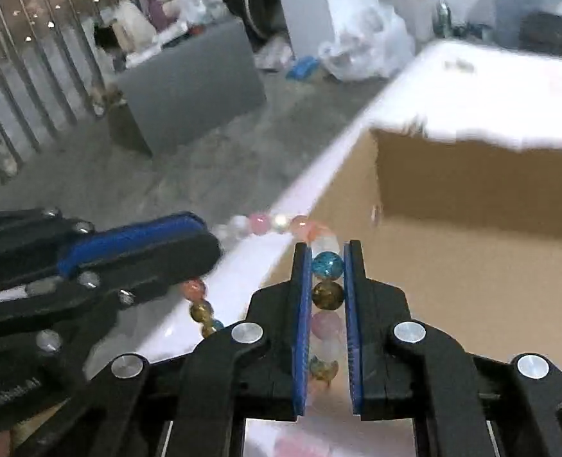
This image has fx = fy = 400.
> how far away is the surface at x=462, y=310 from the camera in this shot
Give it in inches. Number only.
10.9
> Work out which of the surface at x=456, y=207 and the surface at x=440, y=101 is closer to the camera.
surface at x=456, y=207
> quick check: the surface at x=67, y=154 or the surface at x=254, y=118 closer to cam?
surface at x=254, y=118
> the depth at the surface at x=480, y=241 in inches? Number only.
12.2
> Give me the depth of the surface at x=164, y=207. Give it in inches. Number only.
53.9
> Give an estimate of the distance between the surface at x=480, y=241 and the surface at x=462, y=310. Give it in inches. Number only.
2.8
